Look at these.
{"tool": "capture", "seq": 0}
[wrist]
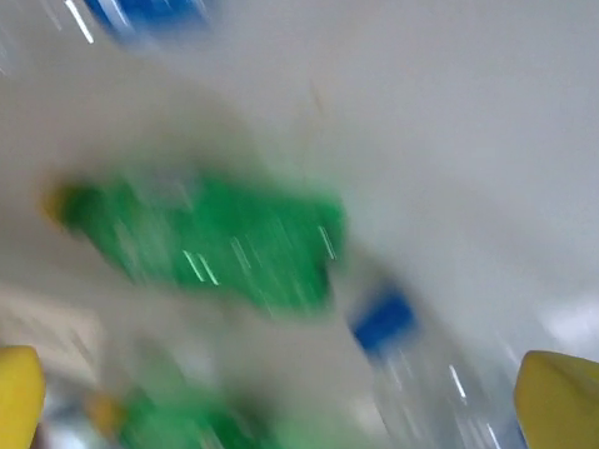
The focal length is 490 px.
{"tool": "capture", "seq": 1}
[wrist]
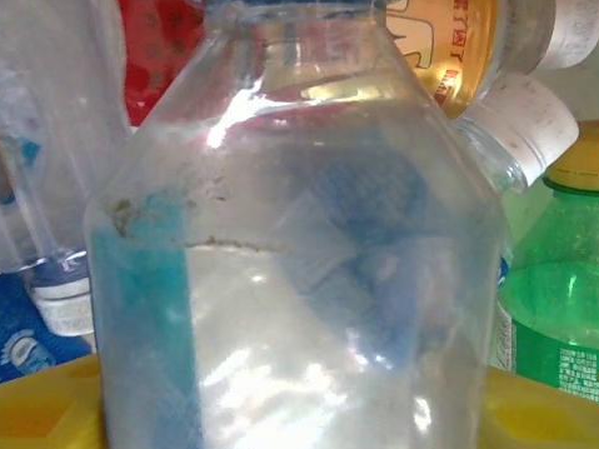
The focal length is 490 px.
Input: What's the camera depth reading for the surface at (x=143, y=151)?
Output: Approximately 6.2 cm.
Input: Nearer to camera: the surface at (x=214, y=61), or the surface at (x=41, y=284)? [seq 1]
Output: The surface at (x=214, y=61).
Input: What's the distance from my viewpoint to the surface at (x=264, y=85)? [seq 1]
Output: Approximately 6.1 cm.
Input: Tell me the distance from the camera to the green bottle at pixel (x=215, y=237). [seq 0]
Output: Approximately 21.3 cm.
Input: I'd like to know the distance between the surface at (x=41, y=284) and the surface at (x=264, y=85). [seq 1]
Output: Approximately 11.3 cm.
